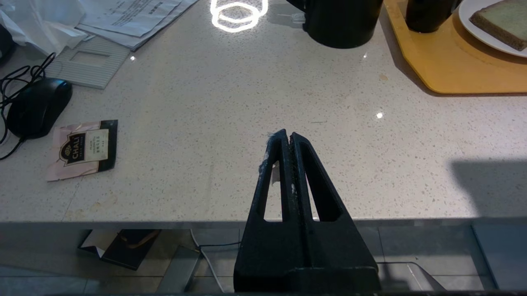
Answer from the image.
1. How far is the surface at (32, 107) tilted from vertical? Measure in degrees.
78
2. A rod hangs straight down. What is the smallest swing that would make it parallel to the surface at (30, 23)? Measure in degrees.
61
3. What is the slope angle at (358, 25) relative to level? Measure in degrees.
84
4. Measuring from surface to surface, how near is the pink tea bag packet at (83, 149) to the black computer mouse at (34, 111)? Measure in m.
0.009
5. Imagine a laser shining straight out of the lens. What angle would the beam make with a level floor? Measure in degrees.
58
